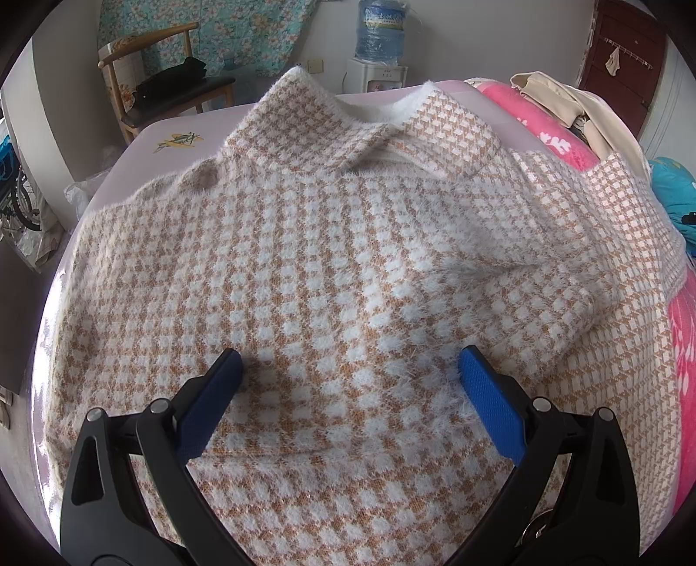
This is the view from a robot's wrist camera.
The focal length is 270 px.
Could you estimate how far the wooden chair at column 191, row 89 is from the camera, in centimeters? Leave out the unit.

62.9

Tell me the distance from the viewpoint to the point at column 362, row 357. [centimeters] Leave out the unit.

10.3

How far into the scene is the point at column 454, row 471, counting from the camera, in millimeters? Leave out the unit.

82

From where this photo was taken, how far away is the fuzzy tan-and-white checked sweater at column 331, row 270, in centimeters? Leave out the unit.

13.1

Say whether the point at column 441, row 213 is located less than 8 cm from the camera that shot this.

No

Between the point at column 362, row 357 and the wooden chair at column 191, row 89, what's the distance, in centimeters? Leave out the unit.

102.6

